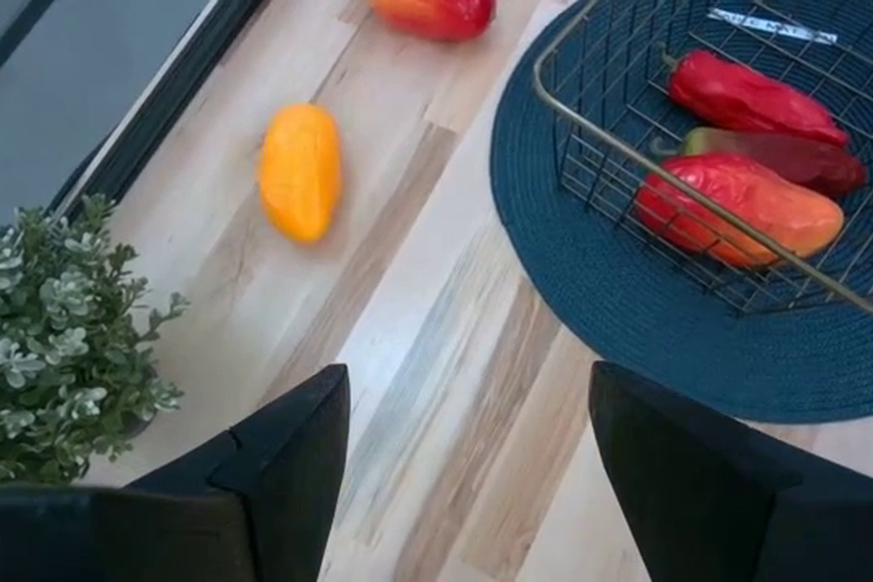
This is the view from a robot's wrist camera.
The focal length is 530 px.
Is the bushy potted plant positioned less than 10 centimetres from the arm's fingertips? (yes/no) no
